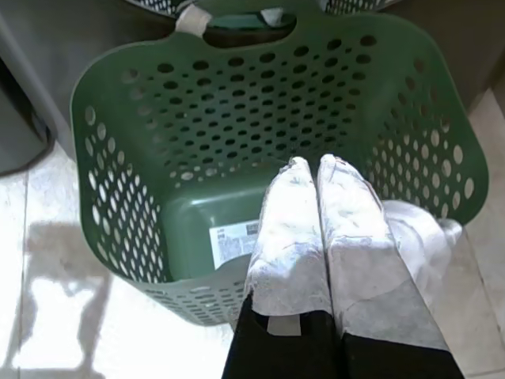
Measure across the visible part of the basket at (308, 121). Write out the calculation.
Real span ≈ 40.0 cm
Endpoints: (81, 217), (445, 64)
Span in pixels = √((445 − 81)² + (217 − 64)²) = 395 px
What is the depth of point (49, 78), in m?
0.609
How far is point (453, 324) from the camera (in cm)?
74.4
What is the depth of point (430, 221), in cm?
43.9
